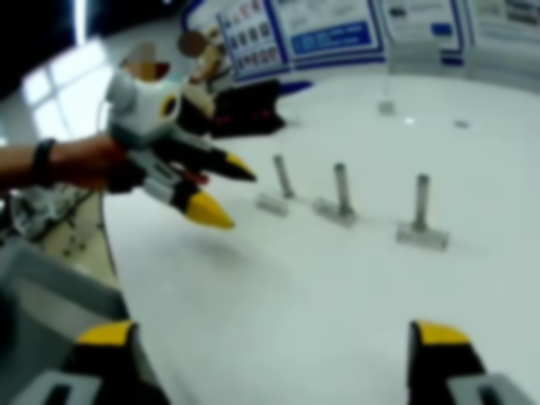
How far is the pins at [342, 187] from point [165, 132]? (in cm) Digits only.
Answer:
20.7
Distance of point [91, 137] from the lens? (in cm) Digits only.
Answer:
23.2
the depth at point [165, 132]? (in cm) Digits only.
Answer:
27.0
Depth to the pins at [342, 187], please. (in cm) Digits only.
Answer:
25.2
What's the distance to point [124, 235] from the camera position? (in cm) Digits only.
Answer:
38.5
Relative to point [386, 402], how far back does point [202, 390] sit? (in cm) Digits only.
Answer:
4.0
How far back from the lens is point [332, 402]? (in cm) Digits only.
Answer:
12.0
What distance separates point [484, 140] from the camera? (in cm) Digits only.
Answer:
30.8
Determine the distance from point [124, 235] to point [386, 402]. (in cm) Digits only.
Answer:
43.1
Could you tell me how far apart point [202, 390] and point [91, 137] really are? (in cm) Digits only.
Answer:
27.8
